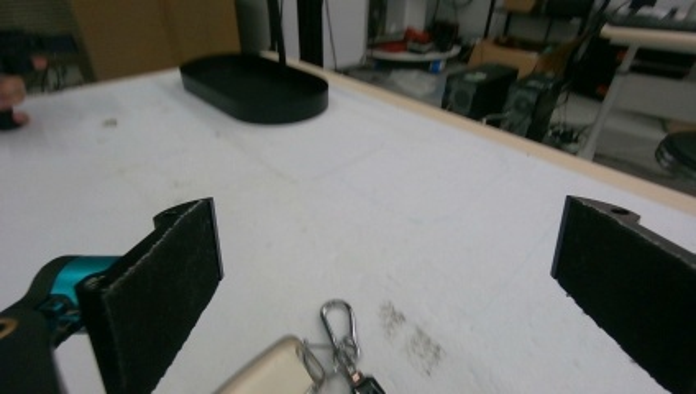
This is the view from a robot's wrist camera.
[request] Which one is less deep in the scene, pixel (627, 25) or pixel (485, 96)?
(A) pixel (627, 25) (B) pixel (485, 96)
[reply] A
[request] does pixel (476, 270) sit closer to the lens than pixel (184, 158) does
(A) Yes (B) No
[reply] A
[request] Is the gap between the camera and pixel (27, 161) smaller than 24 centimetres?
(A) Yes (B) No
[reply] B
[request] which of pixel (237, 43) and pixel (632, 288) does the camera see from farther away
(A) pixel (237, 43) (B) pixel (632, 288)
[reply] A
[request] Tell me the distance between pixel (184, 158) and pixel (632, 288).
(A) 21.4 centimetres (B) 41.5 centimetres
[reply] B
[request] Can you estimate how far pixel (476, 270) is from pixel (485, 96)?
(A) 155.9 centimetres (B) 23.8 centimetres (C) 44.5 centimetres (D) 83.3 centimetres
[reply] A
